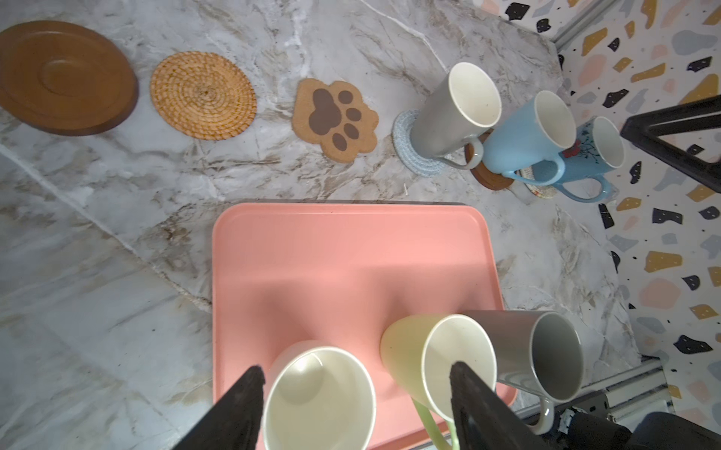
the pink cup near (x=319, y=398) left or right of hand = Left
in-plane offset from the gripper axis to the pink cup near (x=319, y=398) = Left: 34 mm; down: 164 mm
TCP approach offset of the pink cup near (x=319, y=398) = 101 mm
